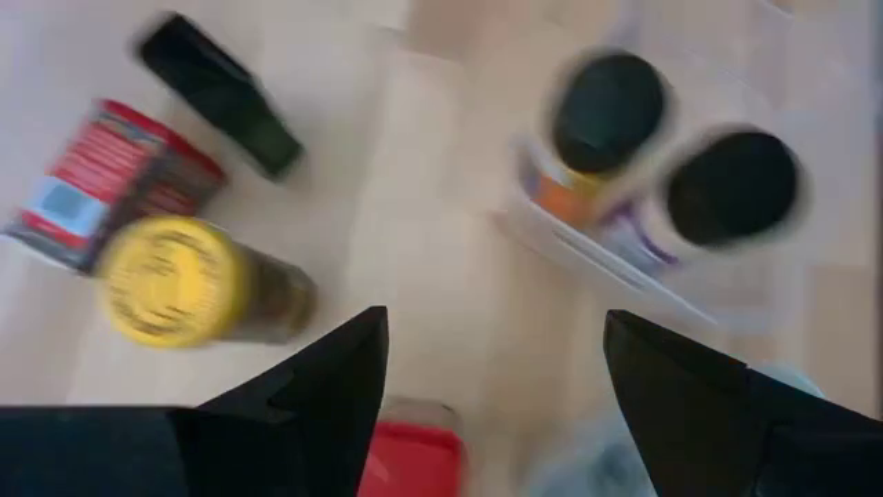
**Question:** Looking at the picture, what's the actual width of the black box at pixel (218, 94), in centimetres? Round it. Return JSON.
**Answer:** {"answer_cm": 3}

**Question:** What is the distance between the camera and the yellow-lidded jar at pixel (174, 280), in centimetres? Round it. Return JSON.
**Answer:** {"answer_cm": 16}

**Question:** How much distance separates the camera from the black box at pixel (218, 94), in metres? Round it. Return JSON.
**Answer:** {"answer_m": 0.20}

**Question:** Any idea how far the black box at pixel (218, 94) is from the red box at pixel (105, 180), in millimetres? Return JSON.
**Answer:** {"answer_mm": 68}

